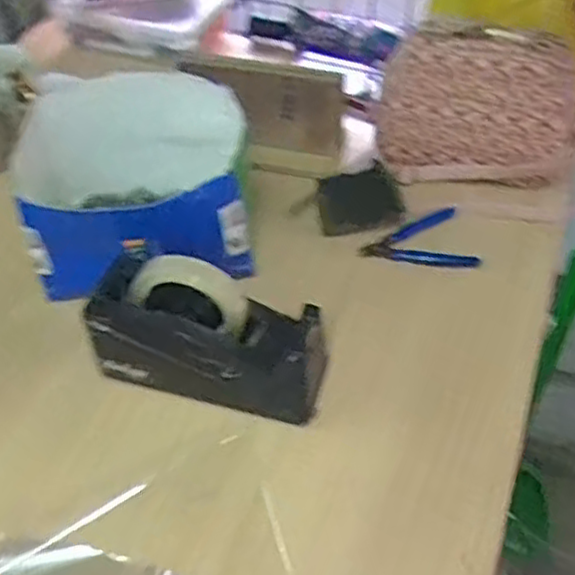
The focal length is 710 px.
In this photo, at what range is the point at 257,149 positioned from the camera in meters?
0.87

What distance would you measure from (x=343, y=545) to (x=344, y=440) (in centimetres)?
9.6

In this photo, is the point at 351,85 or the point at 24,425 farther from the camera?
the point at 351,85

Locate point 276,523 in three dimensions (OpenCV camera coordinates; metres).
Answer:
(-0.009, 0.188, 0.569)

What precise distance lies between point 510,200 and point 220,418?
1.436 ft

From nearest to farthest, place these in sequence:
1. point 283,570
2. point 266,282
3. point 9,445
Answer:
point 283,570 < point 9,445 < point 266,282

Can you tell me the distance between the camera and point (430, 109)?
827 mm

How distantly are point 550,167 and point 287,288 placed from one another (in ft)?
1.12

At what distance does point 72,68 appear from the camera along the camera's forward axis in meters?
1.26

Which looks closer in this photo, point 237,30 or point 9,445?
point 9,445

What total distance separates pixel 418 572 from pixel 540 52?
545 millimetres

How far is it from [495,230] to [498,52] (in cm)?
19.1

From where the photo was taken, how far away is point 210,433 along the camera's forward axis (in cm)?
61.8

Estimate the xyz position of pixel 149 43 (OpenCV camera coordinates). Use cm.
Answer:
(-20.5, -36.2, 105.1)

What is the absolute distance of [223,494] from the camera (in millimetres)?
589

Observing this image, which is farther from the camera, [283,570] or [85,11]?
[85,11]

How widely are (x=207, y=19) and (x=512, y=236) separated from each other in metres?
0.63

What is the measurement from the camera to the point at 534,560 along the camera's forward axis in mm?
1447

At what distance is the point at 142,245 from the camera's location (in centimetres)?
67.1

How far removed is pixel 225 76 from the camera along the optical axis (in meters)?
0.83

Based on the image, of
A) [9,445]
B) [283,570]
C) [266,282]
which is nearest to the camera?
[283,570]

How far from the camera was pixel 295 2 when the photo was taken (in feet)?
3.58

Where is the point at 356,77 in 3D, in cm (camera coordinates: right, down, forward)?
(10.5, -31.9, 108.0)
